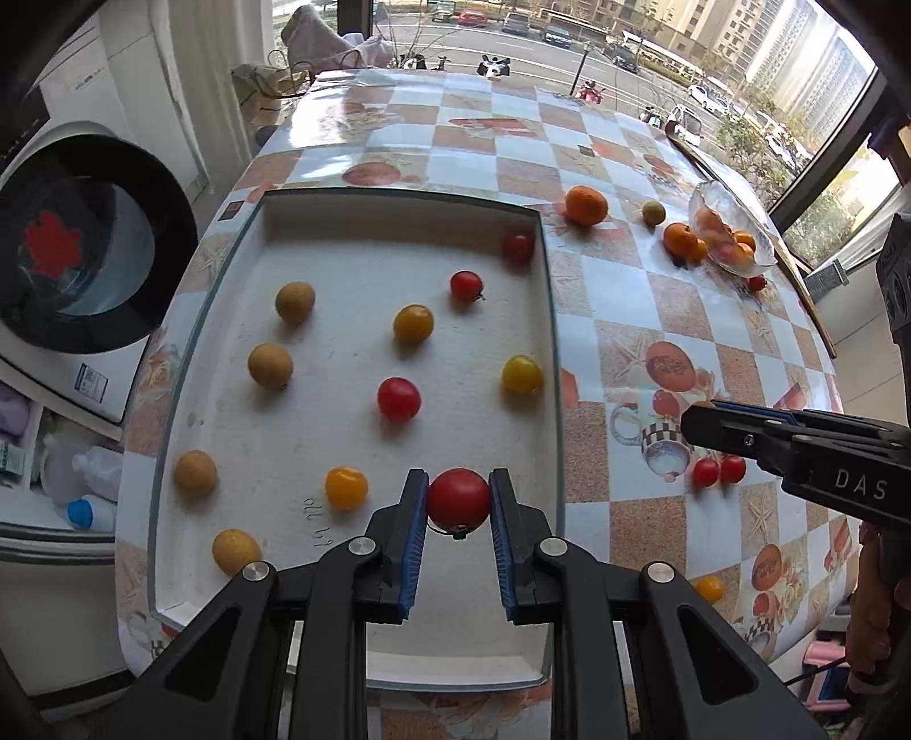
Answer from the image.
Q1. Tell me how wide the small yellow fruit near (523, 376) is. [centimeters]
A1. 2.3 centimeters

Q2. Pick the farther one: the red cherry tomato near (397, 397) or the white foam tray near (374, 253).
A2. the white foam tray

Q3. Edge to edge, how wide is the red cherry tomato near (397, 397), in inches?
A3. 0.8 inches

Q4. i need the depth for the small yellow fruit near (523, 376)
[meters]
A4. 0.193 meters

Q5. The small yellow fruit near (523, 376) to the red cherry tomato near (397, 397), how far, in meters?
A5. 0.070 meters

